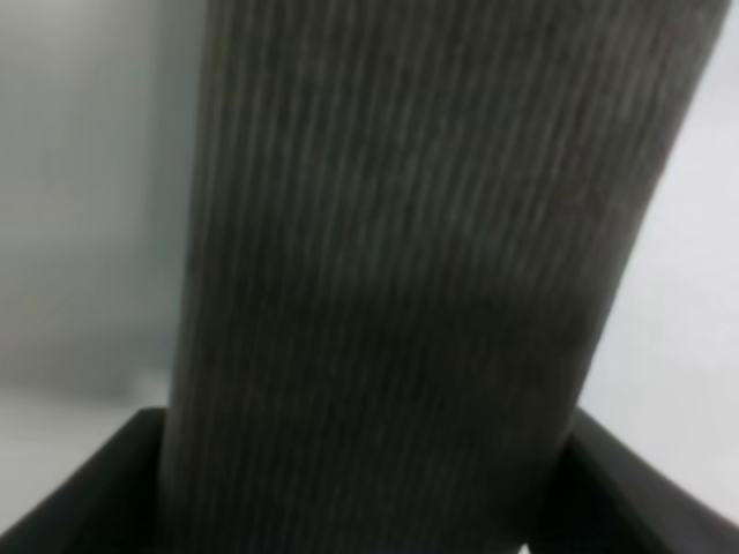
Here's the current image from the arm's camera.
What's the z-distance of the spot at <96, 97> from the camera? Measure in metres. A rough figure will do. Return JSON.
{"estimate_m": 0.10}
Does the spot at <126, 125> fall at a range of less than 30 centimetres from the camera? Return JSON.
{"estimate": true}
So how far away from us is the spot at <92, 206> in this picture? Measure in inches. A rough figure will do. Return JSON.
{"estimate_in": 4}
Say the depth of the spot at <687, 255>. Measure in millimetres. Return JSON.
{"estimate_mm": 136}
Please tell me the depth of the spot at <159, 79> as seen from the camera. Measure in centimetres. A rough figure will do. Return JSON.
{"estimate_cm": 10}
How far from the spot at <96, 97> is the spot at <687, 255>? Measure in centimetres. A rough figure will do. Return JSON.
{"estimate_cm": 11}
